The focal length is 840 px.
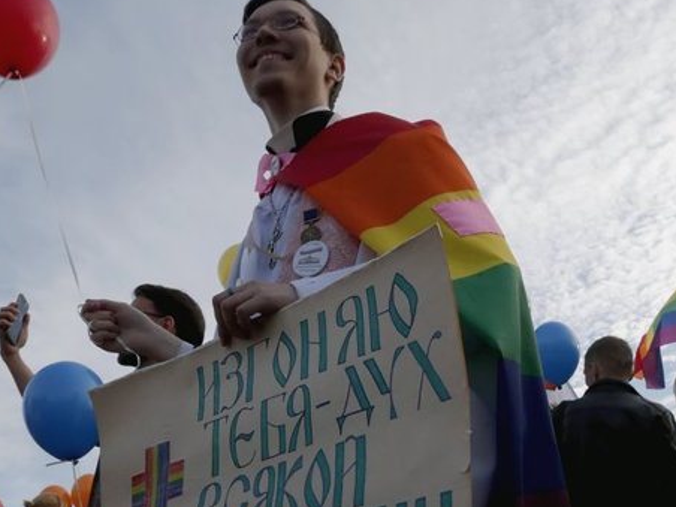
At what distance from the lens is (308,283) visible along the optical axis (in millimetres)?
1536

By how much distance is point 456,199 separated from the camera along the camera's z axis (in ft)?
5.14

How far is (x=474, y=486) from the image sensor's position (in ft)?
4.12

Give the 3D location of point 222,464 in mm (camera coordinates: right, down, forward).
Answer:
(-202, 369, 1460)

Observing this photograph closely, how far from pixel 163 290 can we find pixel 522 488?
2748 mm

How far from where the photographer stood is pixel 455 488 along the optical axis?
1099 mm

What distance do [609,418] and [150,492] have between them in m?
2.68

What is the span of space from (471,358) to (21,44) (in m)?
2.82

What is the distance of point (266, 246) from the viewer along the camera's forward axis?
181 cm

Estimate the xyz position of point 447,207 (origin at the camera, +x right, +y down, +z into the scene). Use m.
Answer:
(0.20, -0.08, 1.54)

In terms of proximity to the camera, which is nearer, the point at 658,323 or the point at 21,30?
the point at 21,30

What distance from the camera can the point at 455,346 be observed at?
1.18 meters

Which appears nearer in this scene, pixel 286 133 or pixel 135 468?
pixel 135 468

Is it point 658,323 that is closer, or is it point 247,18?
point 247,18

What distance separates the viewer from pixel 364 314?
1333mm

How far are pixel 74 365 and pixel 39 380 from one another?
0.68 feet

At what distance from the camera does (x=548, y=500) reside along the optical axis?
1.29 meters

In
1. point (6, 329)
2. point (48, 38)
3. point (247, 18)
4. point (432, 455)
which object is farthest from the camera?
point (48, 38)

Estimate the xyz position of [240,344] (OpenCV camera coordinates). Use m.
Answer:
(-0.17, 0.17, 1.51)

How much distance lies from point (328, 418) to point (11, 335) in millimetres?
1960

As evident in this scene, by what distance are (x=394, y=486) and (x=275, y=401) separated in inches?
12.1

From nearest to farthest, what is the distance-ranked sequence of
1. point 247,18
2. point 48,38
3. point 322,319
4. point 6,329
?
point 322,319 < point 247,18 < point 6,329 < point 48,38

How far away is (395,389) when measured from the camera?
1246mm
